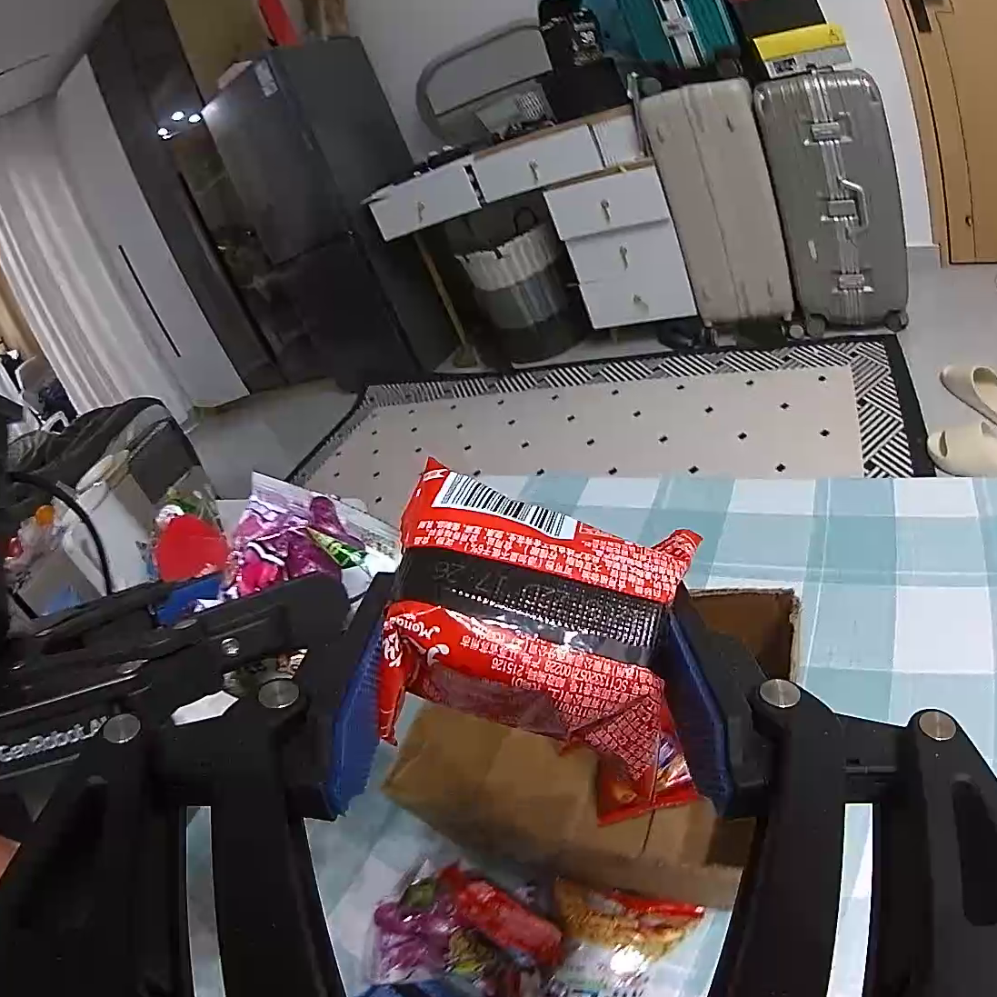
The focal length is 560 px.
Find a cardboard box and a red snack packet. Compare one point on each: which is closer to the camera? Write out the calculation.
Cardboard box: pixel (508, 787), depth ~ 33.9 cm
Red snack packet: pixel (513, 606), depth ~ 10.7 cm
Compare the depths: 10.7 < 33.9
Closer to the camera: red snack packet
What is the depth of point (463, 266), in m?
2.108
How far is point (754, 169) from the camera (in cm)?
141.8
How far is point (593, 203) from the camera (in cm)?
170.9
